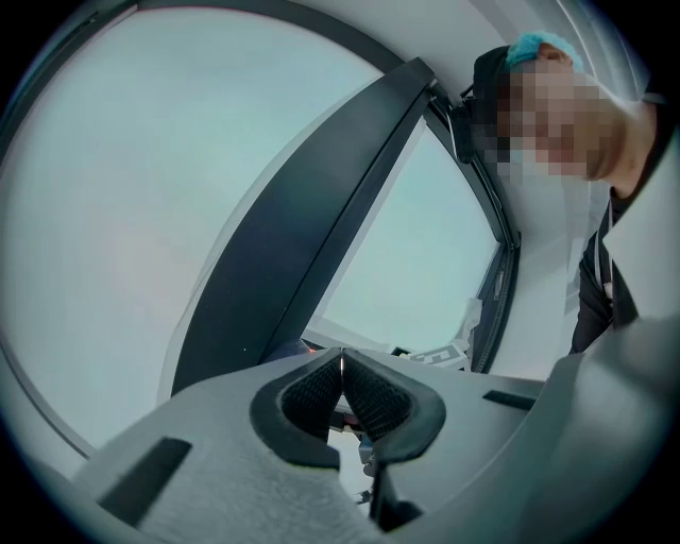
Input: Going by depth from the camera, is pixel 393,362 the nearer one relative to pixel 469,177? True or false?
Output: true
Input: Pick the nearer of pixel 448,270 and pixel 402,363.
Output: pixel 402,363
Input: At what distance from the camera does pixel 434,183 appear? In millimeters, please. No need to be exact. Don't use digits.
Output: four hundred thirty-nine millimetres
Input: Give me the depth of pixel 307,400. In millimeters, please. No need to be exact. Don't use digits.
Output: sixty-seven millimetres
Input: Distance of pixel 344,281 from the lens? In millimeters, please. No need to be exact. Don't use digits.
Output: four hundred eleven millimetres
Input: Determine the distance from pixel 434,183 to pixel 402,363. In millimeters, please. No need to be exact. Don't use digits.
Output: five hundred sixty-three millimetres
